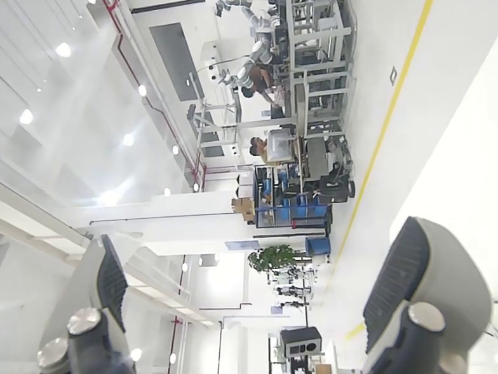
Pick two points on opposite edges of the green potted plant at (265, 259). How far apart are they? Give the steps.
Physical span ≈ 105.3 cm
Opposite edges: (248, 261), (294, 256)
Apparent span = sqrt((294 - 248)^2 + (261 - 256)^2) = 46 px
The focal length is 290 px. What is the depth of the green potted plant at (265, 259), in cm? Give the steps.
Depth = focal length * physical span / apparent span = 290 * 105.3 / 46 = 663.8 cm
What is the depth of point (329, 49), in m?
3.813
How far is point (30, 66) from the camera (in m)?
3.856
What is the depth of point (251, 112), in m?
5.012
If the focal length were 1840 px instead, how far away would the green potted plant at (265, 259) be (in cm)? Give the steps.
Depth = focal length * physical span / apparent span = 1840 * 105.3 / 46 = 4212.0 cm
